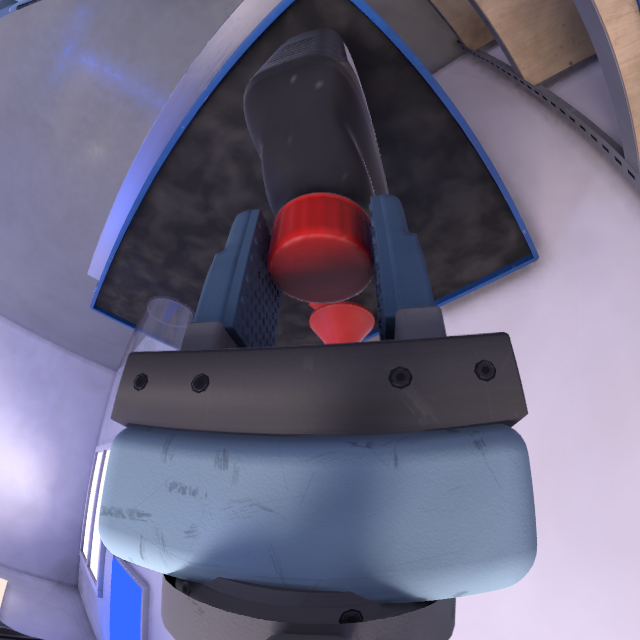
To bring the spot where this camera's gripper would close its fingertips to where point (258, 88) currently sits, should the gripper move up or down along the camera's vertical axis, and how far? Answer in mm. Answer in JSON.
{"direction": "up", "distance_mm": 67}

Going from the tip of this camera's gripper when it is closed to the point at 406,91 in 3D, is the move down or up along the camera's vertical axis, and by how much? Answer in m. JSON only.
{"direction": "up", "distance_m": 0.186}

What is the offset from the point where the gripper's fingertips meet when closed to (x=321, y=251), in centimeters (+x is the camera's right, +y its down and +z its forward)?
(0.0, 0.9, -2.0)

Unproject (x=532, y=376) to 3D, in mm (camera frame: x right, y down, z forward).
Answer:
(288, 76, 377)

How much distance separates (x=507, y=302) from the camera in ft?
1.479

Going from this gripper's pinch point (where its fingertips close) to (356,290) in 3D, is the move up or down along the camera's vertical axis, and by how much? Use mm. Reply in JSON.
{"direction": "down", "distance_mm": 21}

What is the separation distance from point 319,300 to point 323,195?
1.61 inches

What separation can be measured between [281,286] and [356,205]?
0.135 feet

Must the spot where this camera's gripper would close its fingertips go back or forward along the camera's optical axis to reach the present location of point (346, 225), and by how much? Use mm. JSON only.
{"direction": "back", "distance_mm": 22}

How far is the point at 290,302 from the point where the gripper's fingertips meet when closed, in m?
0.420

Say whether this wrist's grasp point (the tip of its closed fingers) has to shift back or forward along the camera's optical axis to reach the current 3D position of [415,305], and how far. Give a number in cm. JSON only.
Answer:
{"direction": "back", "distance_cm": 4.8}

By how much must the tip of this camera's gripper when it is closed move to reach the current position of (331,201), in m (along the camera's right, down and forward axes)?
(0.003, -0.009, -0.018)

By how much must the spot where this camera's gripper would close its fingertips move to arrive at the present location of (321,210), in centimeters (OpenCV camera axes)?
(0.0, -0.5, -2.1)

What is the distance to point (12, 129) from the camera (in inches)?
37.38

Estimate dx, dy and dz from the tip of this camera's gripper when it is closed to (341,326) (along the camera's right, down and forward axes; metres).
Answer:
(0.034, 0.043, 0.407)

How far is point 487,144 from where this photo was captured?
0.606 m

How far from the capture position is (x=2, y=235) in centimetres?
153.8

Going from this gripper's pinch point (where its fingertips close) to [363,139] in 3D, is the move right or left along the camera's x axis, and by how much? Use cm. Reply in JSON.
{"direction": "right", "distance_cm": 1.8}

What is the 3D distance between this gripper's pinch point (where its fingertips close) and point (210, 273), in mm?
49

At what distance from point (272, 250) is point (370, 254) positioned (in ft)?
0.109
